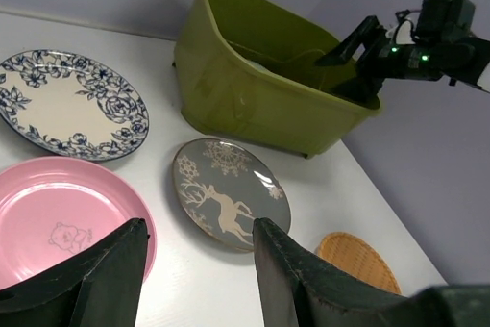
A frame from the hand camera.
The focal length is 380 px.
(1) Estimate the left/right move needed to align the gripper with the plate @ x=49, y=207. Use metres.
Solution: Left: 0.183 metres
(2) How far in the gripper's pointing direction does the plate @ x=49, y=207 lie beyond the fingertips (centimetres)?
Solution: 17.0 centimetres
